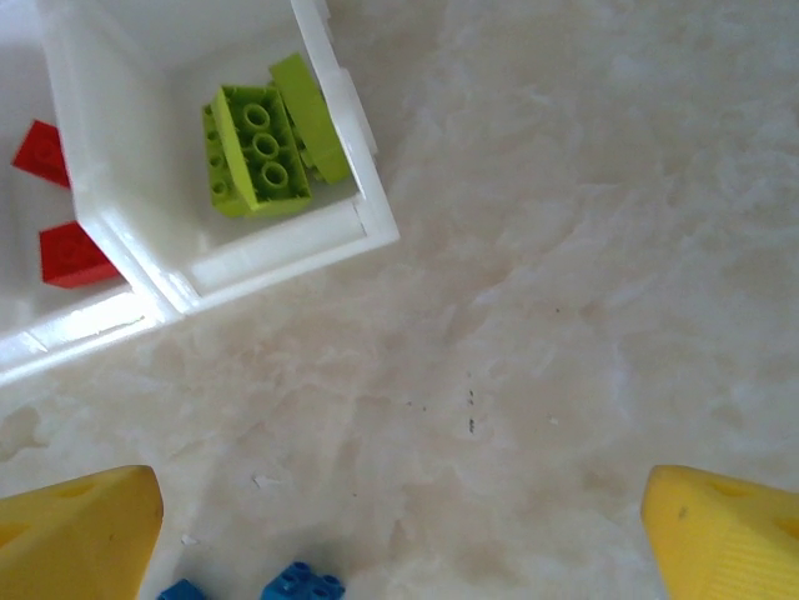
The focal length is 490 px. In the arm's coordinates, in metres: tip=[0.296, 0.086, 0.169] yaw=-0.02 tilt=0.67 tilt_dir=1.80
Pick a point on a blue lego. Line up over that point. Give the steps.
Blue lego: pixel (297, 584)
Spot straight below the gripper: (460, 437)
Offset right in the picture ~ -0.075 m
Offset up in the picture ~ -0.067 m
Picture right, in the arm's axes = (cos(yaw), sin(yaw)) = (cos(-0.02), sin(-0.02)) = (1.000, -0.020)
Picture up, in the arm's axes = (-sin(yaw), cos(yaw)) = (0.020, 1.000)
Move = offset right * picture right + offset up * picture up = -0.075 * (1.000, -0.020) + (-0.067) * (0.020, 1.000) = (-0.076, -0.066) m
Target = tip + move = (0.296, 0.086) + (-0.076, -0.066) = (0.220, 0.020) m
Length of the move = sqrt((-0.076)**2 + (-0.066)**2) = 0.101 m
Already lined up (within 0.02 m)? 0.101 >= 0.02, so no
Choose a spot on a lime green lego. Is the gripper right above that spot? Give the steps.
Lime green lego: pixel (322, 155)
Spot straight below the gripper: (460, 437)
Offset right in the picture ~ -0.064 m
Offset up in the picture ~ 0.141 m
Picture right, in the arm's axes = (cos(yaw), sin(yaw)) = (cos(-0.02), sin(-0.02)) = (1.000, -0.020)
Picture up, in the arm's axes = (-sin(yaw), cos(yaw)) = (0.020, 1.000)
Move = offset right * picture right + offset up * picture up = -0.064 * (1.000, -0.020) + 0.141 * (0.020, 1.000) = (-0.061, 0.142) m
Target = tip + move = (0.296, 0.086) + (-0.061, 0.142) = (0.235, 0.228) m
Length of the move = sqrt((-0.061)**2 + 0.142**2) = 0.155 m
Lined up (within 0.02 m)? 0.155 >= 0.02, so no
